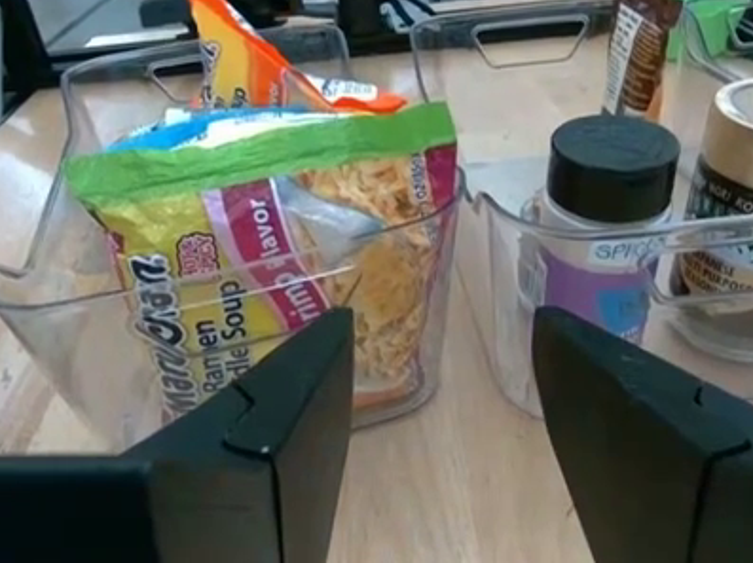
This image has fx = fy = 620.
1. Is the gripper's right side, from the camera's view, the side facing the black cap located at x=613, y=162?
yes
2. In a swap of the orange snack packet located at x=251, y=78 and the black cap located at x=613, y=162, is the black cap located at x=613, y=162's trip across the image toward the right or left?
left
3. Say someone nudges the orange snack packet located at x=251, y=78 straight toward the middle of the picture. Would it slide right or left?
right
